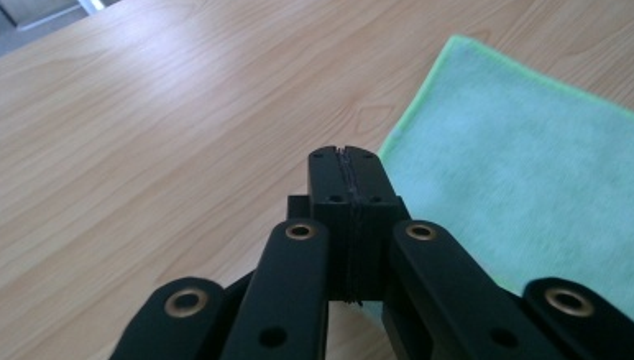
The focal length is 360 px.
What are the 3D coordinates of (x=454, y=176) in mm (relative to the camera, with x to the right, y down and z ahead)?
(71, -2, 185)

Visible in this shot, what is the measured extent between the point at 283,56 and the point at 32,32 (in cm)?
150.5

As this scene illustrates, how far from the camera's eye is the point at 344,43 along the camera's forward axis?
241mm

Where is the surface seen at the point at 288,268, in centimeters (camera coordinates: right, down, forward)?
(-0.5, 1.7, 6.7)

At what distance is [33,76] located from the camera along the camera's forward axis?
0.771 ft

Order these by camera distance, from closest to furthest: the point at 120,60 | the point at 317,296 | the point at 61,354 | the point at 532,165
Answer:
the point at 317,296 < the point at 61,354 < the point at 532,165 < the point at 120,60

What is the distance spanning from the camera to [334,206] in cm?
9.0

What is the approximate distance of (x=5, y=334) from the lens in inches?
6.00

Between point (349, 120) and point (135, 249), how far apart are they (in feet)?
0.428

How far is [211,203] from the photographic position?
18.2 centimetres

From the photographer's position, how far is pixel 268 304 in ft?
0.191

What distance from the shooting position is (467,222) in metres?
0.171

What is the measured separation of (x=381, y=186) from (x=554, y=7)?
251mm

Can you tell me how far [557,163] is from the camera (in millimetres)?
187

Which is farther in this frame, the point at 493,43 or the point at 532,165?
the point at 493,43

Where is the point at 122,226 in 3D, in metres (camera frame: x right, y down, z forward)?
(-0.097, 0.023, 0.177)

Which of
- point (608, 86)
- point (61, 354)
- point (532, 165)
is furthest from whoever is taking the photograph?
point (608, 86)

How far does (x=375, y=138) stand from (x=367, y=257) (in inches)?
4.67

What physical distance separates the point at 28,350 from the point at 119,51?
0.616 ft

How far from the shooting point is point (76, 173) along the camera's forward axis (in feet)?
0.637

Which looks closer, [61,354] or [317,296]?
[317,296]

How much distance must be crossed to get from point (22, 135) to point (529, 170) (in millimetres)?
288

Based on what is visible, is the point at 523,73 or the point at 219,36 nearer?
the point at 523,73
